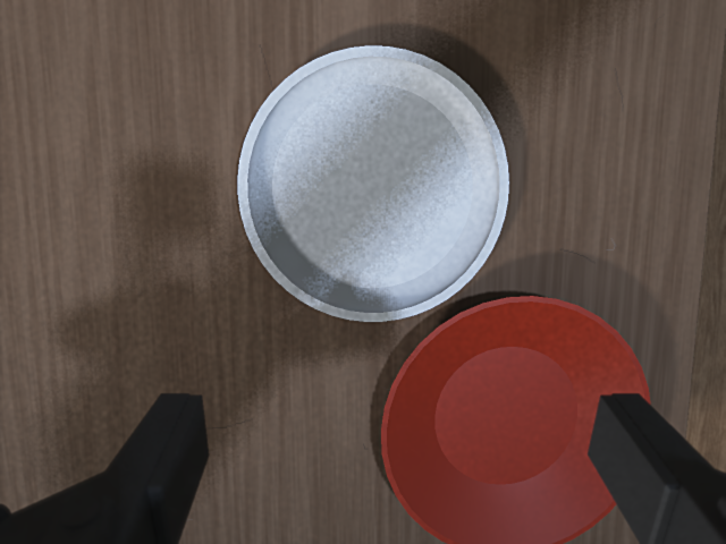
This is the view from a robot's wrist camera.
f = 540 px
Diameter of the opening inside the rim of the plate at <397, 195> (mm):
130
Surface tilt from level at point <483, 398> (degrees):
0
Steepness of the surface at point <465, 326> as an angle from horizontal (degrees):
34
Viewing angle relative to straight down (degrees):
11
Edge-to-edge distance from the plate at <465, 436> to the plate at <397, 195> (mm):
12
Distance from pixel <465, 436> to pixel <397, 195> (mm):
144
